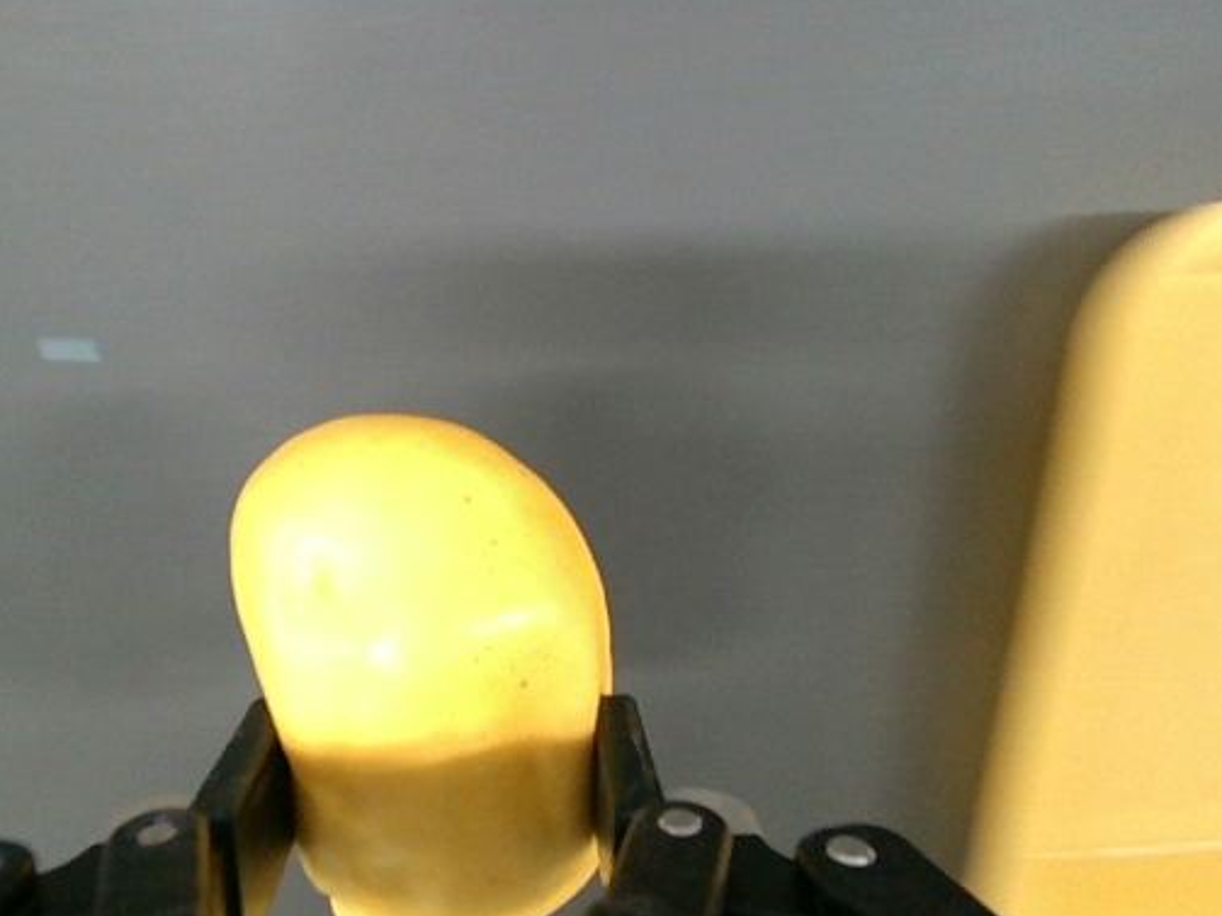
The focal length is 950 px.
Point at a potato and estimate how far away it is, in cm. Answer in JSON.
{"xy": [421, 674], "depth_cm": 12.5}
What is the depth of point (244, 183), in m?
0.230
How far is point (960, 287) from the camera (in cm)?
25.4
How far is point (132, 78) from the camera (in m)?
0.221
